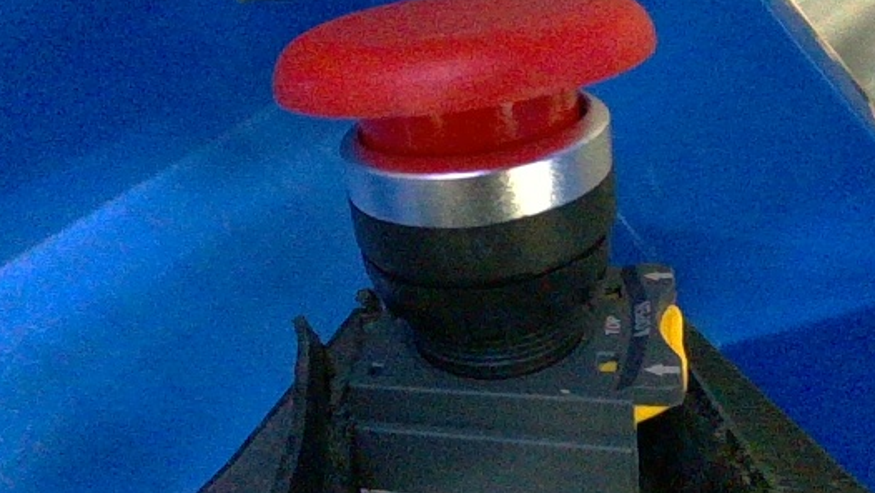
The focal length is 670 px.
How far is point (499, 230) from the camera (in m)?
0.067
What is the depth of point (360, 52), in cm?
6.6
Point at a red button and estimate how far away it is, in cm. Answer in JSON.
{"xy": [466, 72], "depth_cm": 6.2}
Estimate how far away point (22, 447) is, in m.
0.231
